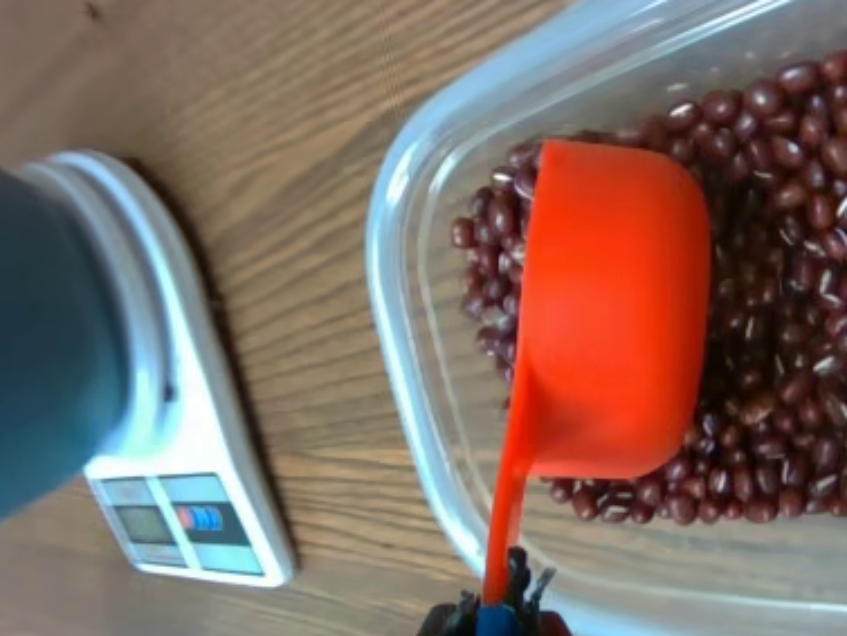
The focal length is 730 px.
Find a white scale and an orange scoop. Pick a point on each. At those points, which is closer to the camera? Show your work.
White scale: pixel (176, 475), depth ≈ 35.5 cm
Orange scoop: pixel (616, 268), depth ≈ 11.6 cm
Comparison: 11.6 < 35.5
Answer: orange scoop
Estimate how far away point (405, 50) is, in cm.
23.3
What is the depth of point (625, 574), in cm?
23.5
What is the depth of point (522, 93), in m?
0.131
